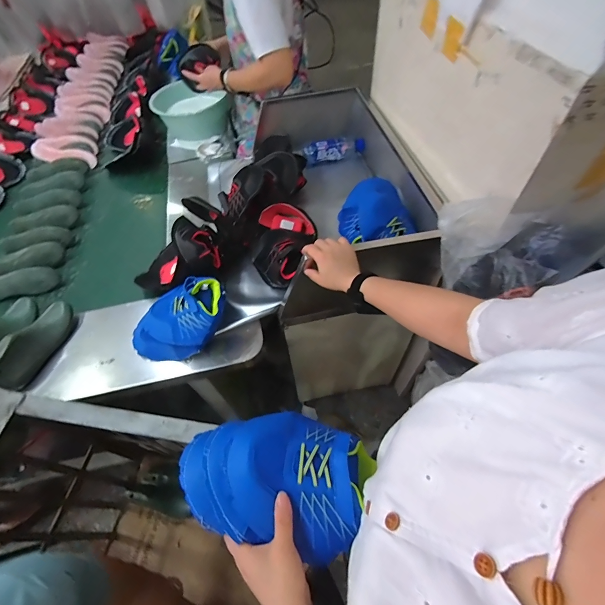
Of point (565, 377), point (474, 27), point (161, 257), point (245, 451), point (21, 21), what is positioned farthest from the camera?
point (21, 21)

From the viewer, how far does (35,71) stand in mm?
1625

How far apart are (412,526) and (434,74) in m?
0.798

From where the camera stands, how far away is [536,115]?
0.458 metres

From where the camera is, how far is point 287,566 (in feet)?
1.122

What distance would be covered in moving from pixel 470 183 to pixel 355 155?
621 mm

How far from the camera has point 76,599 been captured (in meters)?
0.438

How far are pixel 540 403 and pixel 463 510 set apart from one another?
0.091 metres

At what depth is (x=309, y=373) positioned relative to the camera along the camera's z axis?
43.36 inches

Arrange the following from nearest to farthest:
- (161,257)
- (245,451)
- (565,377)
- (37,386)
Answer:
(565,377)
(245,451)
(37,386)
(161,257)

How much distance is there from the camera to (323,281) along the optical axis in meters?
0.612

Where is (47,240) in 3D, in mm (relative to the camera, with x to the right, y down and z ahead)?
(-770, -186, 968)

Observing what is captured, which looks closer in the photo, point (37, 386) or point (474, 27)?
point (474, 27)

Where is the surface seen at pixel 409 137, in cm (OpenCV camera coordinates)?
(27.1, -41.6, 80.8)

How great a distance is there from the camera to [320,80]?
207.3cm

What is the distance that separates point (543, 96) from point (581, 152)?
10.9 cm

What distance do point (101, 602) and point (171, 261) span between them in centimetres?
70.5

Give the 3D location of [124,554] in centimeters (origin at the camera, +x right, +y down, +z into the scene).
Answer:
(-53.3, 75.4, 95.9)

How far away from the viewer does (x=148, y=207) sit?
1105 mm

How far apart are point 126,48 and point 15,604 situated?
2485mm

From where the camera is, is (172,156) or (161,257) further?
(172,156)

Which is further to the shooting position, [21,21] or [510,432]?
[21,21]

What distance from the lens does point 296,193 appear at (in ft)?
3.481
